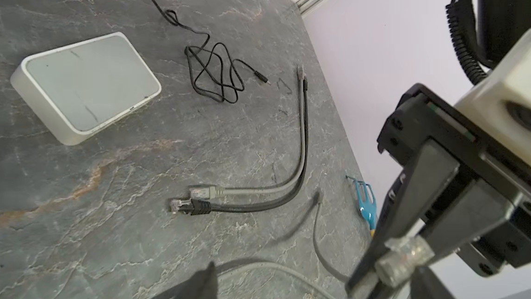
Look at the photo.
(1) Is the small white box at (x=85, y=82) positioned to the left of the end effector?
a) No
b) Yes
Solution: b) Yes
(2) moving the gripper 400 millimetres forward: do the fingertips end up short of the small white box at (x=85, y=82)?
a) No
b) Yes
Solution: a) No
